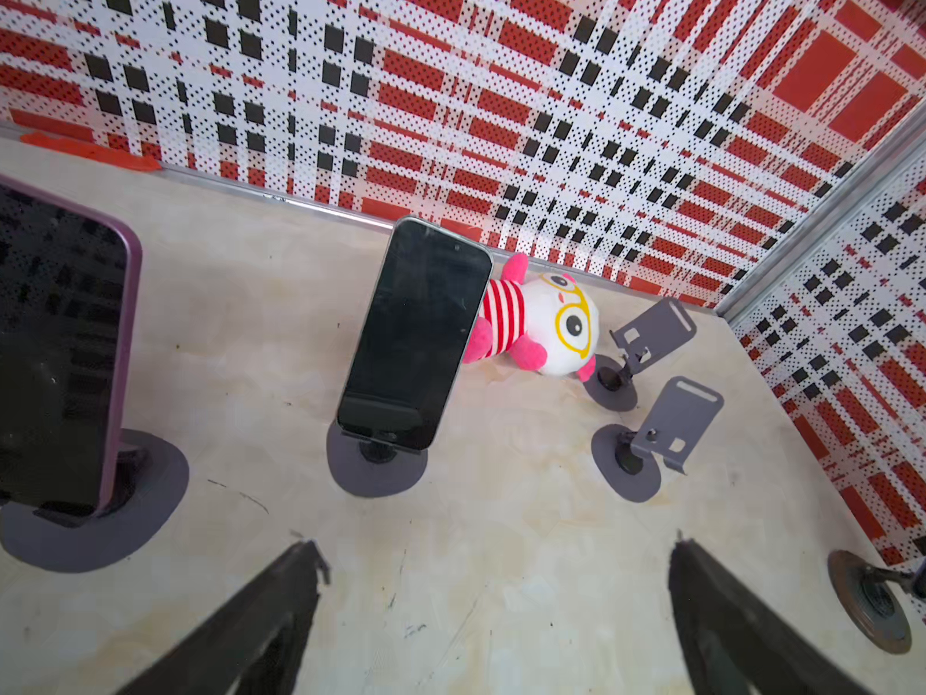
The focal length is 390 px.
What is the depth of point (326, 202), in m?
0.550
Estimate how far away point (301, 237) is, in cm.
45.5
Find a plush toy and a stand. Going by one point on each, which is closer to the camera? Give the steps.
Plush toy: at (537, 317), depth ≈ 41.8 cm
Stand: at (375, 469), depth ≈ 32.4 cm
Comparison: 32.4 < 41.8
Answer: stand
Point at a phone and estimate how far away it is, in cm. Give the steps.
Position in the image: (436, 269)
Edges: (380, 441), (448, 231)
Size in the image = √((448 − 380)² + (441 − 231)²) = 221 px
Physical size ≈ 14.5 cm
Depth = focal length × physical size / size in the image = 390 × 14.5 / 221 = 25.6 cm
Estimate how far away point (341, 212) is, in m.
0.548
